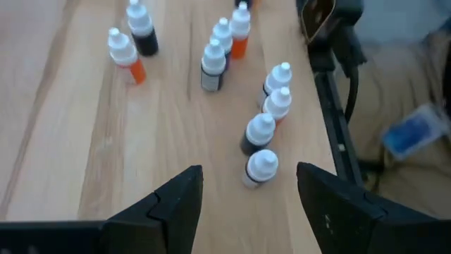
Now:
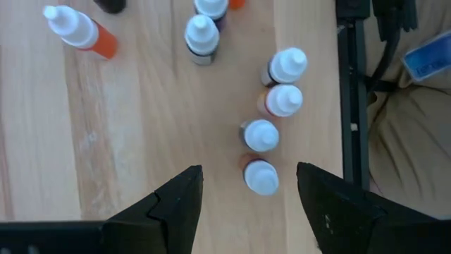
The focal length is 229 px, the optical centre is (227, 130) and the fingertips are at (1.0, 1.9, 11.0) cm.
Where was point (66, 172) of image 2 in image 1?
[75, 171]
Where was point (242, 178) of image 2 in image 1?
[244, 185]
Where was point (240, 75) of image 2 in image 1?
[241, 102]
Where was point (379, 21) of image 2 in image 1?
[342, 65]
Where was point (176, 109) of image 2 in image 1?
[186, 123]
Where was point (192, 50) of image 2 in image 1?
[205, 71]
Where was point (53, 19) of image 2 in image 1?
[114, 35]
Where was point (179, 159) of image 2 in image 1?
[184, 164]
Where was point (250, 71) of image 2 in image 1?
[249, 100]
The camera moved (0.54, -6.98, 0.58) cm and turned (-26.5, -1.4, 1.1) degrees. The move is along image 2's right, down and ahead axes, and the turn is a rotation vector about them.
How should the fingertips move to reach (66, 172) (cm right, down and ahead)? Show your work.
Same point in image 1: (75, 171)
Lens distortion: small
Corrected for the turn = (75, 171) rotated by (26.5, 1.4, -1.1) degrees = (79, 66)
Parallax in y = 66 − 172 = -106 px
Pixels from centre = 66 − 130 = -64 px
Depth = (focal length × move down − pixels from centre × move ahead) / parallax = (229 × (-6.98) − (-64) × 0.58) / (-106) = (-1598.42 − (-37.12)) / (-106) = -1561.3 / (-106) = 14.7 cm
Right of the camera ≈ -10.5 cm
Down from the camera ≈ 2.8 cm
Offset = (right, down, depth) − fingertips = (-10.5, 2.8, 14.7) − (1.0, 1.9, 11.0) = (-11.5, 0.9, 3.7) cm
Would the fingertips close on that exact spot? no
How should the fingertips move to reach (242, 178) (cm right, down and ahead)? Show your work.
Same point in image 1: (244, 185)
Lens distortion: small
Corrected for the turn = (244, 185) rotated by (26.5, 1.4, -1.1) degrees = (250, 77)
Parallax in y = 77 − 178 = -101 px
Pixels from centre = 77 − 130 = -53 px
Depth = (focal length × move down − pixels from centre × move ahead) / parallax = (229 × (-6.98) − (-53) × 0.58) / (-101) = (-1598.42 − (-30.74)) / (-101) = -1567.68 / (-101) = 15.5 cm
Right of the camera = (x − centre x) × depth / focal length = (242 − 227) × 15.5 / 229 = 1.0 cm
Down from the camera = (y − centre y) × depth / focal length = (178 − 130) × 15.5 / 229 = 3.2 cm
Offset = (right, down, depth) − fingertips = (1.0, 3.2, 15.5) − (1.0, 1.9, 11.0) = (0.0, 1.3, 4.5) cm
Would the fingertips close on that exact spot? no
